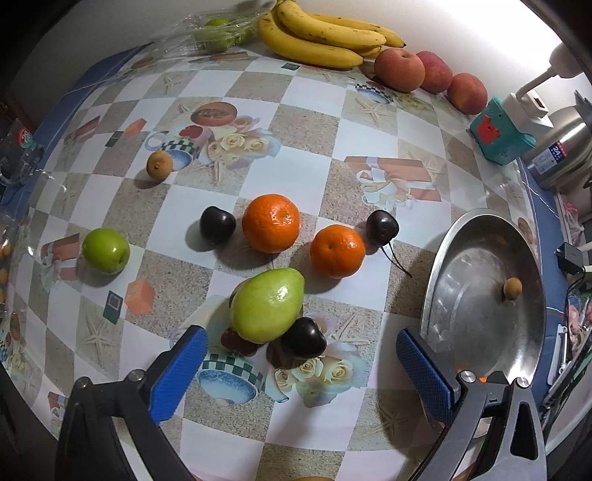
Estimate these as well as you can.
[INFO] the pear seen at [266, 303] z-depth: 12.5 cm
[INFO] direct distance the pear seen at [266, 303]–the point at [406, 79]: 31.7 cm
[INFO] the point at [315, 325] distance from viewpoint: 13.8 cm
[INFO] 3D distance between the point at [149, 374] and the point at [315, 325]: 10.0 cm
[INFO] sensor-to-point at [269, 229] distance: 13.6 cm
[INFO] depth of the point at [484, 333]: 16.9 cm
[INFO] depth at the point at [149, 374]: 6.2 cm
